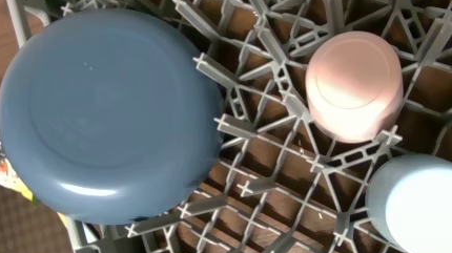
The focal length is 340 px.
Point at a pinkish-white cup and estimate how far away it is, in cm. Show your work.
Location: (353, 78)
Endpoints: (307, 92), (402, 82)
Span in pixels = √((402 - 307)² + (92 - 82)²) = 96 px
Physical span ≈ 5.6 cm
Depth = focal length × physical span / span in pixels = 340 × 5.6 / 96 = 19.8 cm
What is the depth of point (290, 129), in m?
0.323
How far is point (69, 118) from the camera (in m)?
0.266
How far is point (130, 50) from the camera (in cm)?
27.8
